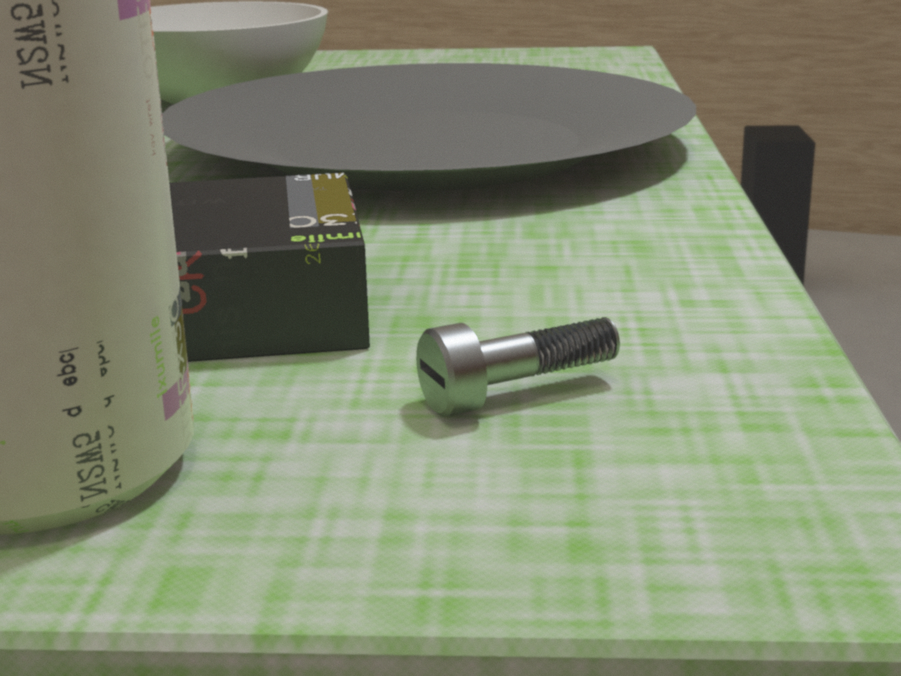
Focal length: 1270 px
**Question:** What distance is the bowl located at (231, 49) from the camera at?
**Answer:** Approximately 55.7 cm

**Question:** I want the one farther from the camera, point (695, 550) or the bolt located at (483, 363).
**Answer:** The bolt located at (483, 363)

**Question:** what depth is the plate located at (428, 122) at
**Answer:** Approximately 53.4 cm

